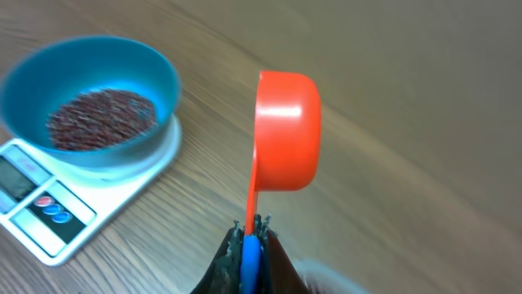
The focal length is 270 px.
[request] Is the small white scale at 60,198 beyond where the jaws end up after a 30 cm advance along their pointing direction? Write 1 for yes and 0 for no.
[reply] 0
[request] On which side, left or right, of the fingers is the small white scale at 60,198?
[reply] Left.
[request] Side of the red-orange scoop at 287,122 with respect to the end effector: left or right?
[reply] Right.
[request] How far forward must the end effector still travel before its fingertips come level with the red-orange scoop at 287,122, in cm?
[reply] 3.4 cm.
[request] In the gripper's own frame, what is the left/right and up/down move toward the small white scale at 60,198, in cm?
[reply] 21.9 cm left, then 10.2 cm down.
